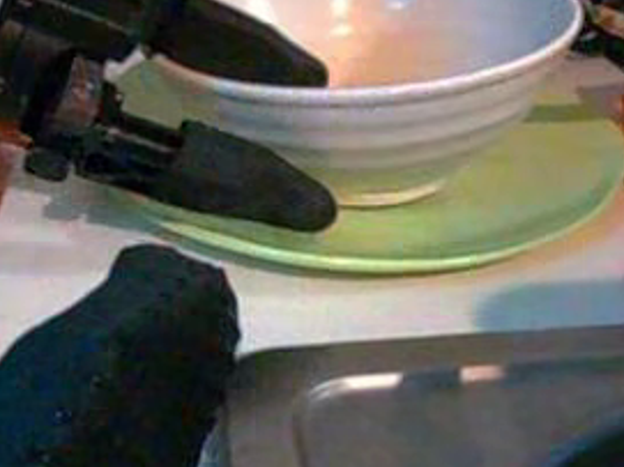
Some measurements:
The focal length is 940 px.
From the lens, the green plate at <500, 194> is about 36.8 centimeters away.
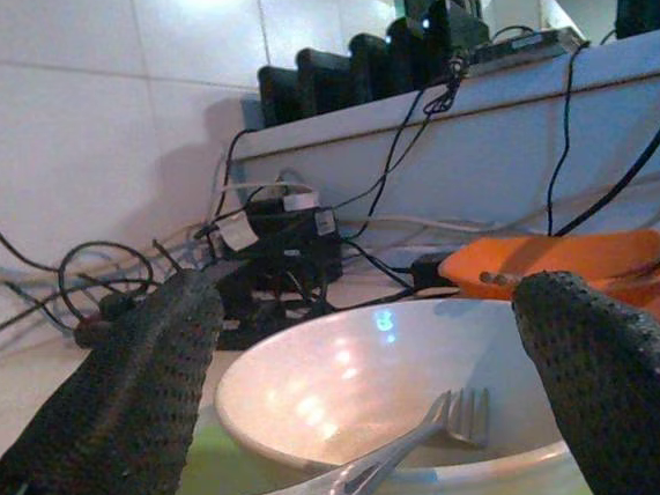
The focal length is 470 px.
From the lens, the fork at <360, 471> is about 11.6 centimeters away.
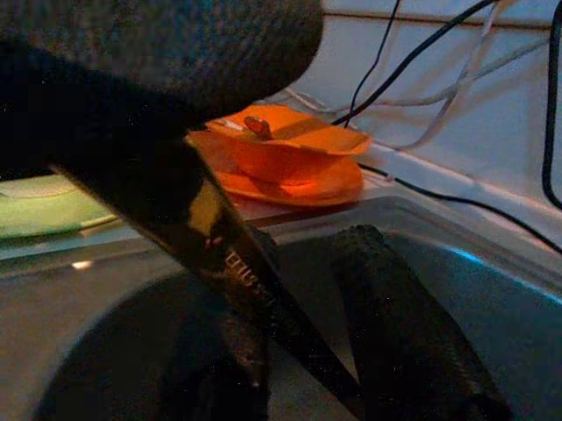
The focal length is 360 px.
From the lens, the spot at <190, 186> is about 5.7 centimeters away.
